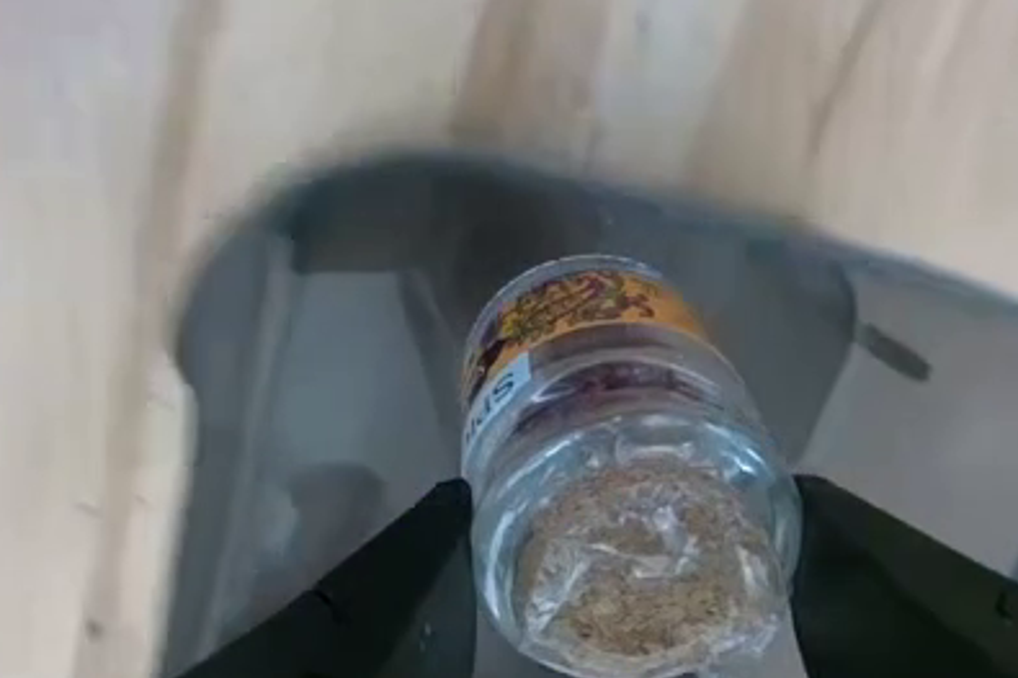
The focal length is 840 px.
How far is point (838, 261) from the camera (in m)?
0.18
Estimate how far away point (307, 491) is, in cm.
17.3
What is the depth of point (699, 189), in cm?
16.3
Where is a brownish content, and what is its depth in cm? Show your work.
Pixel: (645, 563)
Edge pixels: (520, 614), (761, 530)
Size in the image = √((761 - 520)² + (614 - 530)²) = 255 px
True size ≈ 2.8 cm
Depth = focal length · true size / size in the image = 840 · 2.8 / 255 = 9.2 cm
